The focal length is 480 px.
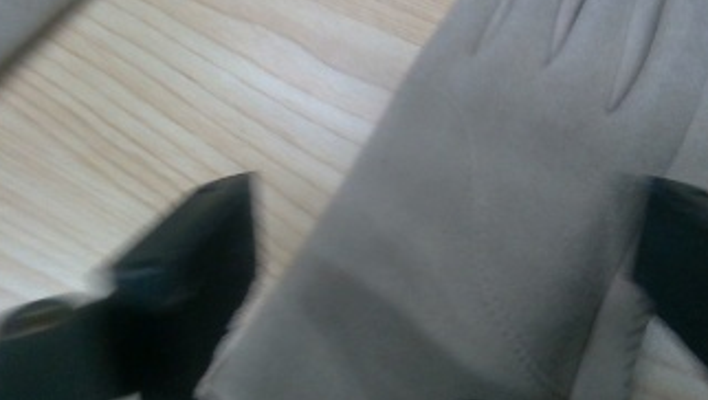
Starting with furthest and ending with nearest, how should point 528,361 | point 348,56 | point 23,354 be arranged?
point 348,56
point 528,361
point 23,354

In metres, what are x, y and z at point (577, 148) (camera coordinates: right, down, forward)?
(0.054, -0.013, 0.111)

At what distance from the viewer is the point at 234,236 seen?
0.271 ft

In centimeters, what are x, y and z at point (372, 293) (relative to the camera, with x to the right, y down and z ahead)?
(0.4, 2.1, 10.8)

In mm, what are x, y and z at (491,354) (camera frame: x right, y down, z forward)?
(29, 32, 98)

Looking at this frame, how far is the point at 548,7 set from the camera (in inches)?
5.17

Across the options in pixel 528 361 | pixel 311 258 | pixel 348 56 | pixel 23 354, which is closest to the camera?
pixel 23 354

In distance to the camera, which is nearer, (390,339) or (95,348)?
(95,348)

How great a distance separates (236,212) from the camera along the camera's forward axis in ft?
0.275

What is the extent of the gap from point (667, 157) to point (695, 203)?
0.041 metres

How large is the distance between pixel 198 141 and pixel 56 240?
49 millimetres

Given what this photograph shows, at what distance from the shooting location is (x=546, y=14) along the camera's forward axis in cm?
13.1

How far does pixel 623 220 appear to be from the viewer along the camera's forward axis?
4.07 inches

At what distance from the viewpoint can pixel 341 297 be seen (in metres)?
0.110

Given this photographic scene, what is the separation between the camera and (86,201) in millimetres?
150

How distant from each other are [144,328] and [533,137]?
0.094 m

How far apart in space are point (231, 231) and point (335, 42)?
0.307ft

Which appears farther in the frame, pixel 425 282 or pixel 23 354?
pixel 425 282

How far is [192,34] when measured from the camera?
16.6 cm

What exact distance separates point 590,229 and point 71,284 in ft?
0.452

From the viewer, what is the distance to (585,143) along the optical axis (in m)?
0.112

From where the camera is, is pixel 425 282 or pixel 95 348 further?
pixel 425 282
